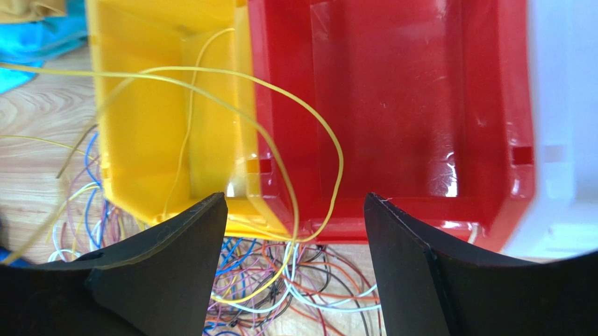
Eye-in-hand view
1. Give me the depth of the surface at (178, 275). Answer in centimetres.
That's 9.1 centimetres.
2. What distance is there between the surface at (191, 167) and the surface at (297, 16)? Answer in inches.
My estimate is 6.0 inches.
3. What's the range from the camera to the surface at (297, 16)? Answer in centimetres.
It's 19.3 centimetres away.
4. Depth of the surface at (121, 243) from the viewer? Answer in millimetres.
88 millimetres from the camera.
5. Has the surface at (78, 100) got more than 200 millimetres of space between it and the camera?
yes
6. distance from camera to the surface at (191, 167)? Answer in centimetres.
The surface at (191, 167) sits about 26.4 centimetres away.
